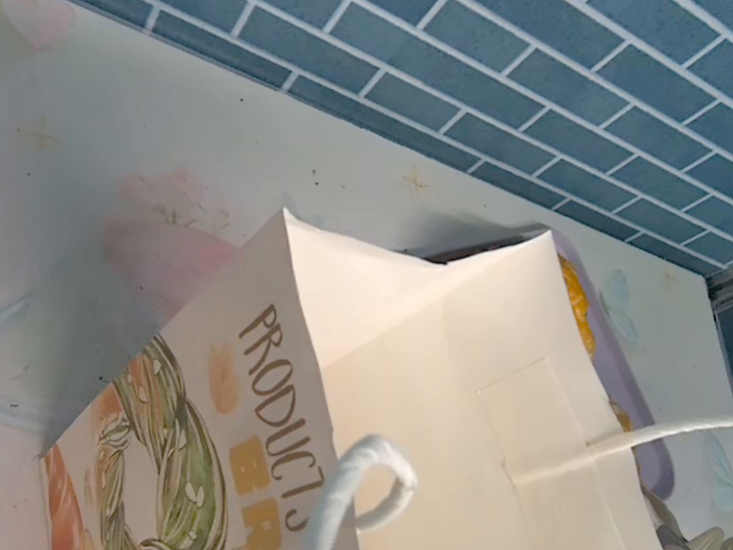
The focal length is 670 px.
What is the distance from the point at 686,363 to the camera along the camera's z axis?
83.8cm

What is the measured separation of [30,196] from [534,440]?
1.128ft

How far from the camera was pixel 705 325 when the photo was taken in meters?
0.896

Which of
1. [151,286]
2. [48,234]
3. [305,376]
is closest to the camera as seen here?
[305,376]

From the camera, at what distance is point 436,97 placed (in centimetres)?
66.4

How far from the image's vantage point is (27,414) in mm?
365

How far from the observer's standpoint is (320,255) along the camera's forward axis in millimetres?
174

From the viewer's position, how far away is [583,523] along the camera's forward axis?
243 mm

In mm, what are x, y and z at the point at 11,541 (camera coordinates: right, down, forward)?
(-192, 134, 333)

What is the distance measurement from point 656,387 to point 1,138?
27.28 inches

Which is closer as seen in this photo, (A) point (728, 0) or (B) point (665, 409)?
(A) point (728, 0)

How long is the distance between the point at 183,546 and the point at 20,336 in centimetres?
26.0

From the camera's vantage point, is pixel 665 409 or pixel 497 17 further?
pixel 665 409

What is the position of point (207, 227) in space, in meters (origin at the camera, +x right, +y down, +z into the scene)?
(-0.120, -0.029, 0.493)

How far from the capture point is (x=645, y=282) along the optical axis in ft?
2.785

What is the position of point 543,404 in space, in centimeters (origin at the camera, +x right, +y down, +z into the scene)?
(6.2, 4.5, 24.5)

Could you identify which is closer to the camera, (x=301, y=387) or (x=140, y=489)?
(x=301, y=387)

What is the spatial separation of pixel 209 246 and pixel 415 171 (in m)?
0.245

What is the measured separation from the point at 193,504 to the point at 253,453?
36 millimetres

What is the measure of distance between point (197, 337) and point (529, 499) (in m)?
0.143

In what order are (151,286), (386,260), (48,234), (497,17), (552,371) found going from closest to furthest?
(386,260) → (552,371) → (48,234) → (151,286) → (497,17)

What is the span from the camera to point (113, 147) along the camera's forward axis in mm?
473

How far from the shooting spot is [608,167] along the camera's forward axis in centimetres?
76.9
